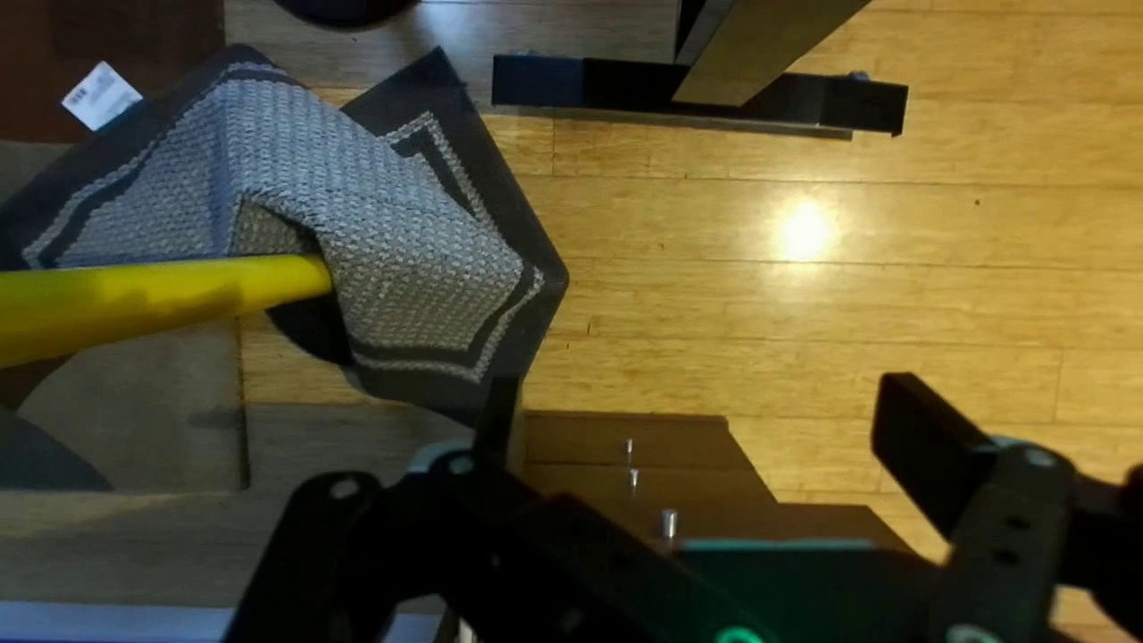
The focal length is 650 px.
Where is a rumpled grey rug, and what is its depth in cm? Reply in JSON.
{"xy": [375, 196], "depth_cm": 98.4}
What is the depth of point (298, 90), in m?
1.06
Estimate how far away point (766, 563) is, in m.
0.10
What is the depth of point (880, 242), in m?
1.13
